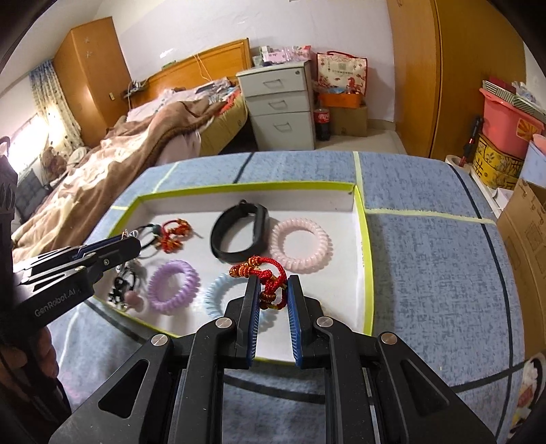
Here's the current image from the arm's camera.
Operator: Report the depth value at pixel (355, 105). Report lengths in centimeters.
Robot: 114.8 centimeters
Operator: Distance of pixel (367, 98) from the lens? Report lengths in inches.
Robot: 48.6 inches
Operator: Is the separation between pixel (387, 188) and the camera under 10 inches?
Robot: Yep
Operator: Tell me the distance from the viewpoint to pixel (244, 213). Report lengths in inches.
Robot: 8.4 inches
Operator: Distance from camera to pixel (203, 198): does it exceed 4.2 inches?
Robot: Yep
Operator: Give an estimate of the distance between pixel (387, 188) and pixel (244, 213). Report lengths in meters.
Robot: 0.160 meters
